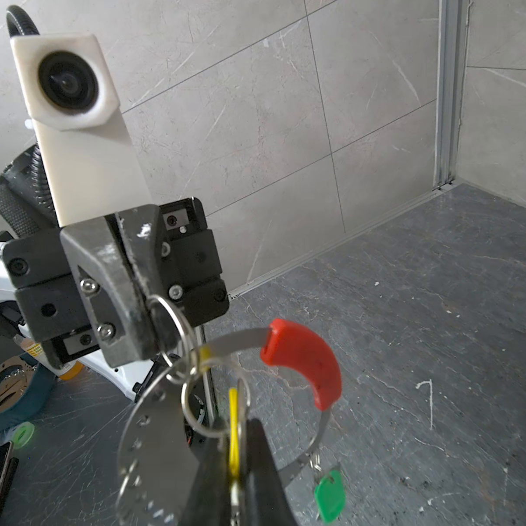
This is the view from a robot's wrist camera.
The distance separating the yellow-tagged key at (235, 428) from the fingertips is 14 millimeters.
